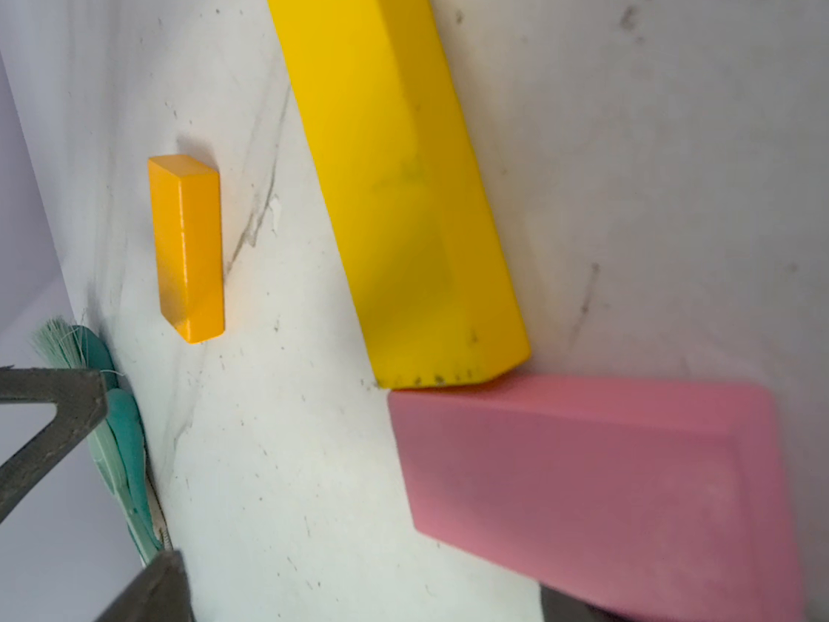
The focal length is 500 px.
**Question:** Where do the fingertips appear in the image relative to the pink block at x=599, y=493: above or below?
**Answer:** below

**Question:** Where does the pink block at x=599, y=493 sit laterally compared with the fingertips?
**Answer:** right 3.4 centimetres

